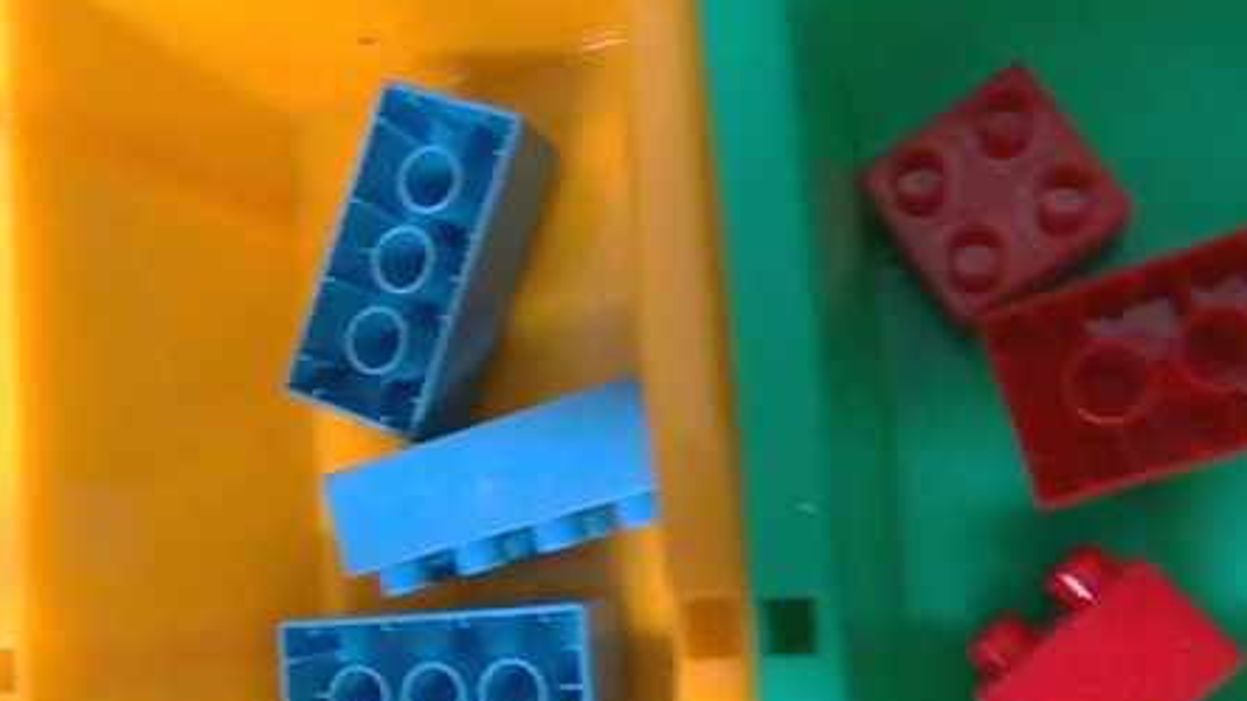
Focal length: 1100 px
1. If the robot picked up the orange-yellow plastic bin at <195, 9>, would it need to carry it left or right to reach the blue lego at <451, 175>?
right
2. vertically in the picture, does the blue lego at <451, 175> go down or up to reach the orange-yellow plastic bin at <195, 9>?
up
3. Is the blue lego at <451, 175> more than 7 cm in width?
No
